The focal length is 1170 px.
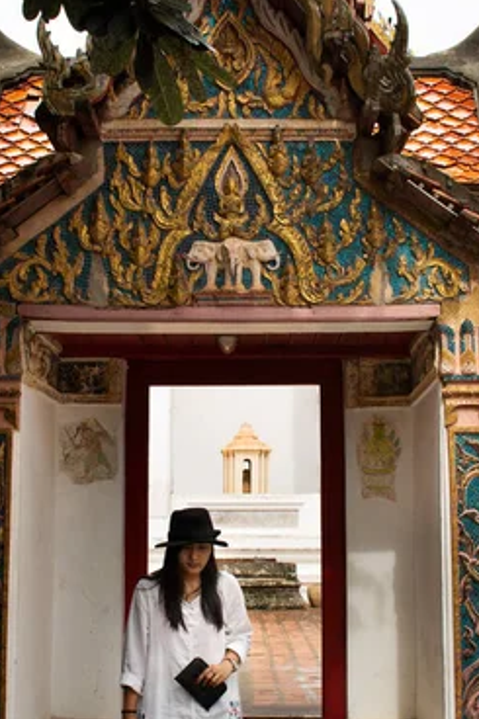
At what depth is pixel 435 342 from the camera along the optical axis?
624cm

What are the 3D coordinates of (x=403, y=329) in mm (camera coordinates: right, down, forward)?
(891, -163, 6357)

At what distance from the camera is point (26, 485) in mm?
6298

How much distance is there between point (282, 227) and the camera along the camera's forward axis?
20.2 feet

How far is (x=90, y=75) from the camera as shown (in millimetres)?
5852

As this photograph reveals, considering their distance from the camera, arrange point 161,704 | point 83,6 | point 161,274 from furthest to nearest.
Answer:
point 161,274 > point 161,704 > point 83,6

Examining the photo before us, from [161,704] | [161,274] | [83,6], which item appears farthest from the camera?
[161,274]

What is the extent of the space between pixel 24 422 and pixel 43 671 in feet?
5.17

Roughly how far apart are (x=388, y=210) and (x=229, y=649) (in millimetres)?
2578

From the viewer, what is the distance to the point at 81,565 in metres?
7.04

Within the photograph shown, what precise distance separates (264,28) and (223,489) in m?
21.9

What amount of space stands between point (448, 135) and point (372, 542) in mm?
2665

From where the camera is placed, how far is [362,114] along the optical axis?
600 cm

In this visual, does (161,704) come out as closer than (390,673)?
Yes

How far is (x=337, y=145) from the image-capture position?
6215mm

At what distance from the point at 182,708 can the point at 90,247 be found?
2534mm

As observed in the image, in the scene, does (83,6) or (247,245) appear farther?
(247,245)

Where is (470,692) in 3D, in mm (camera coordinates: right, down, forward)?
(1183, 1709, 5938)

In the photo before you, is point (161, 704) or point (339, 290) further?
point (339, 290)

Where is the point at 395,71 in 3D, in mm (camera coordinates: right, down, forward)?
(768, -1416, 5812)

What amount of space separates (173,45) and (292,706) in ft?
22.4

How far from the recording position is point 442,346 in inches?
241

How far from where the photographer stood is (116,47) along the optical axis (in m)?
3.45
